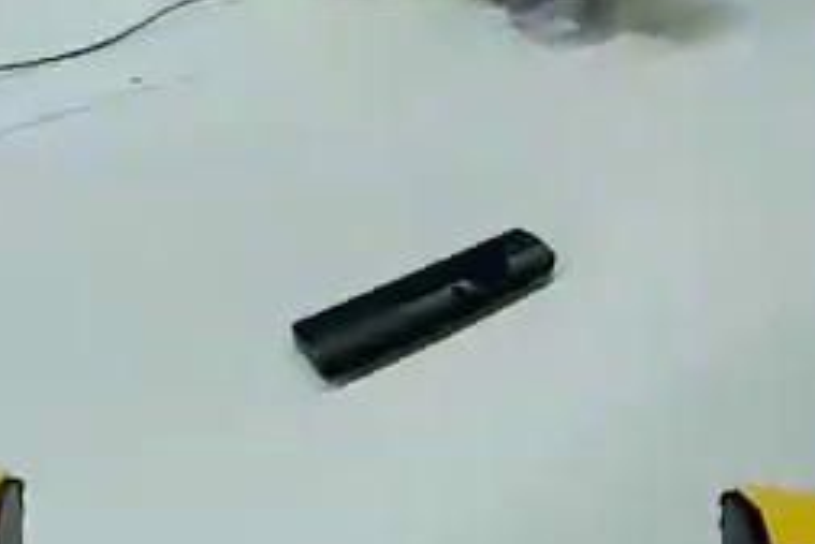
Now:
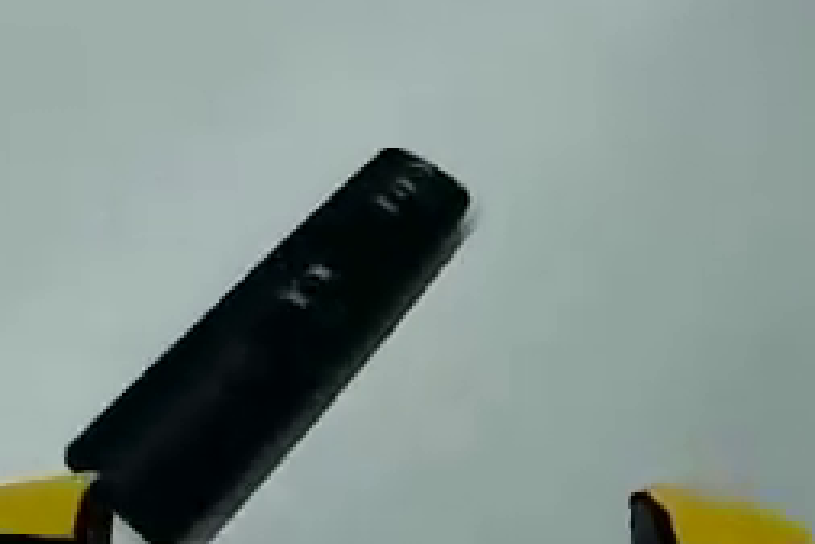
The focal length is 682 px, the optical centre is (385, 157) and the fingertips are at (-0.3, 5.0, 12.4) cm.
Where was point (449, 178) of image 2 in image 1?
[548, 249]
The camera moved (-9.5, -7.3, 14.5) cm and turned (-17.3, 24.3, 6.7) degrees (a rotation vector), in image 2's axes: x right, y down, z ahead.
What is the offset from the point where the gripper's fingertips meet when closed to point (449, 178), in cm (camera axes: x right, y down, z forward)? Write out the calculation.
In image 1: (548, 249)
Lens distortion: small
With the camera's turn undone = (548, 249) rotated by (17.3, -24.3, -6.7) degrees = (250, 36)
Disparity in x = 250 − 449 = -199 px
Pixels from centre = 250 − 385 = -135 px
Depth = (focal length × move right − pixels from centre × move ahead) ÷ disparity = (682 × (-9.5) − (-135) × 14.5) ÷ (-199) = (-6479 − (-1957.5)) ÷ (-199) = -4521.5 ÷ (-199) = 22.7 cm
Right of the camera = (x − centre x) × depth ÷ focal length = (449 − 385) × 22.7 ÷ 682 = 2.1 cm
Down from the camera = (y − centre y) × depth ÷ focal length = (178 − 157) × 22.7 ÷ 682 = 0.7 cm
From the fingertips = (right, down, depth) − fingertips = (2.1, 0.7, 22.7) − (-0.3, 5.0, 12.4) = (2.4, -4.3, 10.3) cm
Between the fingers? no
